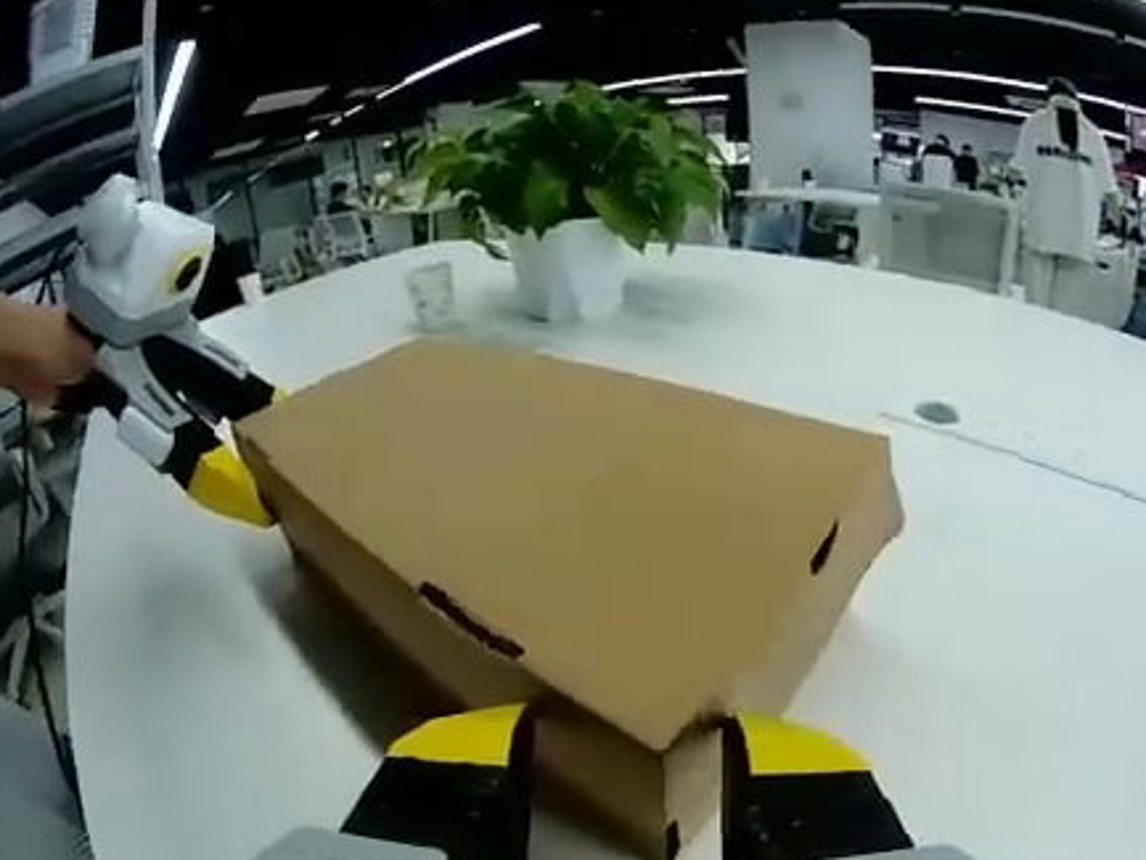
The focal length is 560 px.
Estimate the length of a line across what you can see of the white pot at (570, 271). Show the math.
Real size ≈ 14.5 cm
Opposite edges: (518, 283), (629, 261)
Size in pixels = √((629 − 518)² + (283 − 261)²) = 113 px
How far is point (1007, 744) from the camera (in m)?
0.162
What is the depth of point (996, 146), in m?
4.669
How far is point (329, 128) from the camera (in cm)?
518.6
